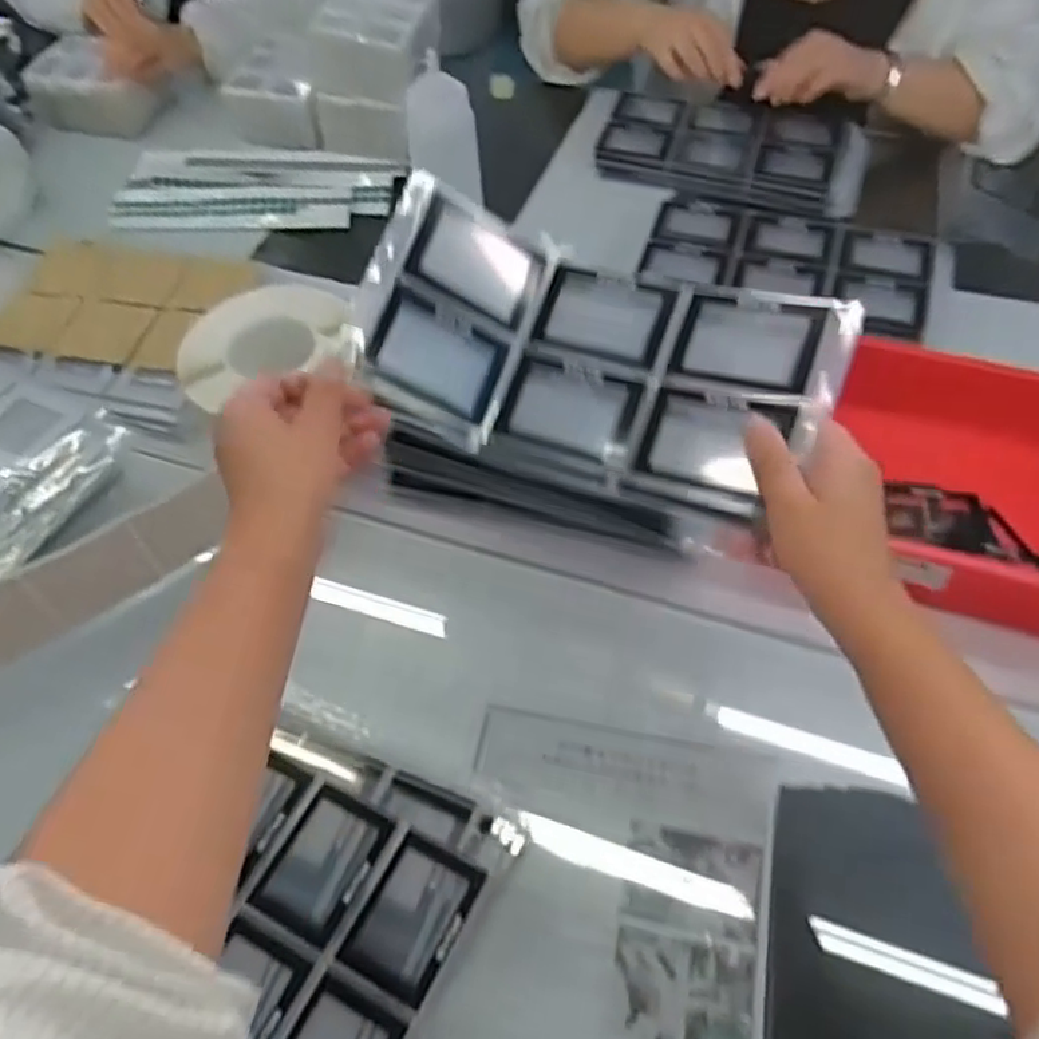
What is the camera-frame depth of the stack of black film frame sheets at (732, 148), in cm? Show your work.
Opposite edges: (602, 130), (865, 174)
Actual span across the view ≈ 31.5 cm
Apparent span = √((865 - 602)² + (174 - 130)²) = 267 px
Focal length ≈ 850 px
Depth = focal length × actual span / apparent span = 850 × 31.5 / 267 = 100.3 cm
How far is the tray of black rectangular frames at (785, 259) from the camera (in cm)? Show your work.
Opposite edges: (650, 238), (928, 293)
Actual span across the view ≈ 28.1 cm
Apparent span = √((928 - 650)² + (293 - 238)²) = 283 px
Depth = focal length × actual span / apparent span = 850 × 28.1 / 283 = 84.4 cm
